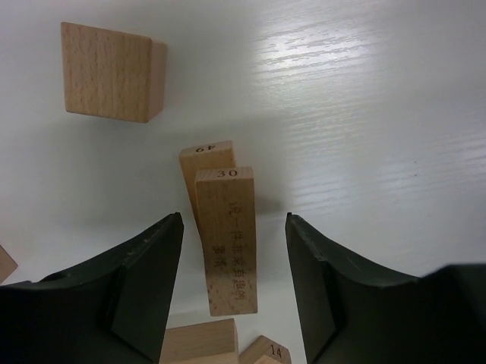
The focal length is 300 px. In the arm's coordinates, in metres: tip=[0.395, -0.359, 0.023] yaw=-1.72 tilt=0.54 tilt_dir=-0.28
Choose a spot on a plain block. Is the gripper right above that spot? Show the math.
Plain block: at (199, 342)
Going straight down, the gripper lands at: (232, 219)
Error right in the picture ≈ -0.021 m
Error up in the picture ≈ -0.081 m
Picture right, in the arm's axes = (cos(yaw), sin(yaw)) = (cos(-1.72), sin(-1.72)) = (-0.149, -0.989)
Picture up, in the arm's axes = (-sin(yaw), cos(yaw)) = (0.989, -0.149)
Move = error right × picture right + error up × picture up = -0.021 × (-0.149, -0.989) + (-0.081) × (0.989, -0.149) = (-0.077, 0.033) m
Goal = tip + move = (0.395, -0.359) + (-0.077, 0.033) = (0.318, -0.326) m
Distance to move = √((-0.077)² + 0.033²) = 0.084 m
Lined up (within 0.02 m)? 0.084 ≥ 0.02, so no
